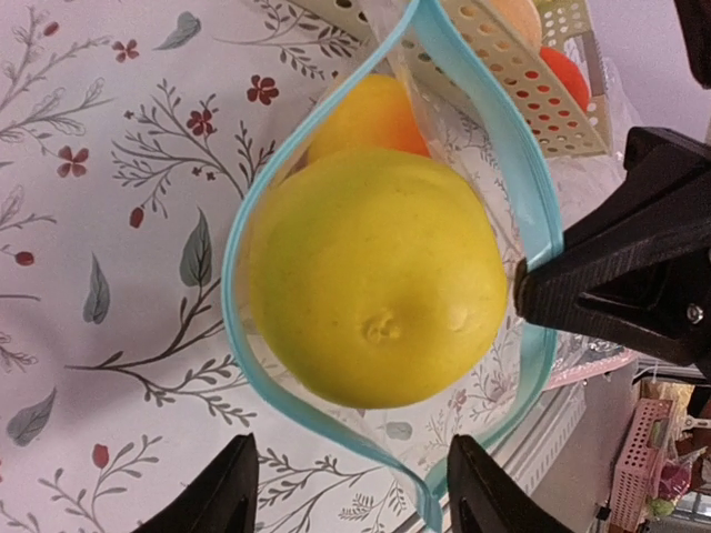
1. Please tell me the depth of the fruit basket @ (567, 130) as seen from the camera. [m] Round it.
0.23
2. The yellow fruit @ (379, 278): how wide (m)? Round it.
0.06
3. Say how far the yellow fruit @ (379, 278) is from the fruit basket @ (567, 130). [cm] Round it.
23
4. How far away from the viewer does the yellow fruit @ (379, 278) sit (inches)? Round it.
3
